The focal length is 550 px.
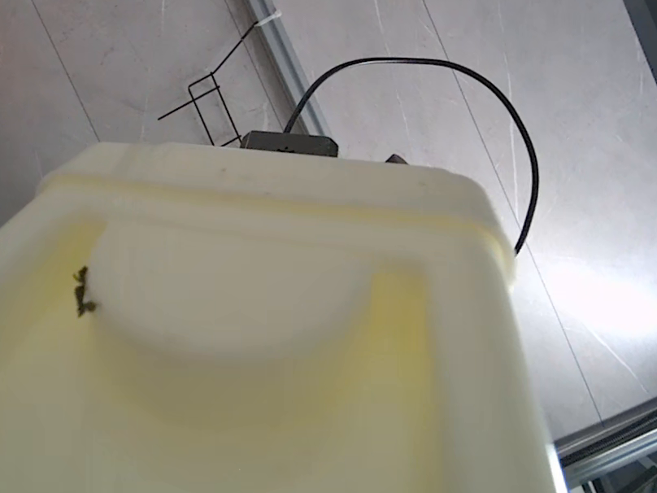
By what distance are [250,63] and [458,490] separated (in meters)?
0.765

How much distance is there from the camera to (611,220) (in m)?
0.921

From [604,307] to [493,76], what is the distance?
0.361m

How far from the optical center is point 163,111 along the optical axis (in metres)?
0.761

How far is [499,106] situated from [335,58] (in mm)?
243

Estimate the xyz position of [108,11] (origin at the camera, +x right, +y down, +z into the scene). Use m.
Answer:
(-0.315, -0.319, 0.712)

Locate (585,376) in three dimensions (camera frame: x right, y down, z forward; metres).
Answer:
(0.358, 0.169, 0.965)

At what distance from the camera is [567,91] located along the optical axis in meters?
0.867

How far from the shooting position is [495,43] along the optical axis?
83.2cm

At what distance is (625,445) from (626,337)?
0.476ft

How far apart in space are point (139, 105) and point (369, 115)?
0.338 metres

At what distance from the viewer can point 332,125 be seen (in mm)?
812

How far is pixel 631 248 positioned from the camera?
0.936 metres

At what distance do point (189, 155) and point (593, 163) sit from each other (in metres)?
0.894

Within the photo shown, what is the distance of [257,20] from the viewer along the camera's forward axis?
0.737 m

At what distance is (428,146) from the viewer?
0.844 meters

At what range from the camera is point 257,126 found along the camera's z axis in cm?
79.1

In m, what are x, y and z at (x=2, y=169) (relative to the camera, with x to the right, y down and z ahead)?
(-0.487, -0.104, 0.725)
